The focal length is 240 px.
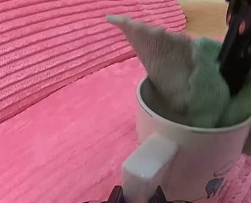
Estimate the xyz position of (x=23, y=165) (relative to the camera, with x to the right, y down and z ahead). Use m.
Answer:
(-0.120, 0.071, 0.251)

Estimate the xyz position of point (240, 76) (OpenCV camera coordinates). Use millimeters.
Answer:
(69, -17, 132)

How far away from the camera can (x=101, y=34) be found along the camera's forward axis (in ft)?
1.630

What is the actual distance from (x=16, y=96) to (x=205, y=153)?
0.343 m

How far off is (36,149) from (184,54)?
21.9 cm

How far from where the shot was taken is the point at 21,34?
14.42 inches

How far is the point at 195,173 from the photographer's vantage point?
0.445 feet

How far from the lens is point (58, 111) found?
0.364m

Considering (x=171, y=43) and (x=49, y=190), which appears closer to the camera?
(x=171, y=43)

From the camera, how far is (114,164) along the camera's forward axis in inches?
9.27

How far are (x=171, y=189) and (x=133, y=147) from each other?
119 mm

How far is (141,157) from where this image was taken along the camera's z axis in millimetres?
124

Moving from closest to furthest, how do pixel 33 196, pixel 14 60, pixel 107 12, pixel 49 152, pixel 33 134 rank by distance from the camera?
1. pixel 33 196
2. pixel 49 152
3. pixel 33 134
4. pixel 14 60
5. pixel 107 12

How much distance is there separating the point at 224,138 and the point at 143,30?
8.2 centimetres

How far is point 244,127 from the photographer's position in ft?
0.416

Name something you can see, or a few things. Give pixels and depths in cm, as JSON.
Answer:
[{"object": "pink ribbed cushion", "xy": [11, 12], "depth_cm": 34.8}, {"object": "pink blanket", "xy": [11, 137], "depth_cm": 31.2}, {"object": "white mug", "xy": [203, 149], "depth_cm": 12.5}]

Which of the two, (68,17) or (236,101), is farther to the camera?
(68,17)

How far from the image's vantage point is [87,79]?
47.1 centimetres
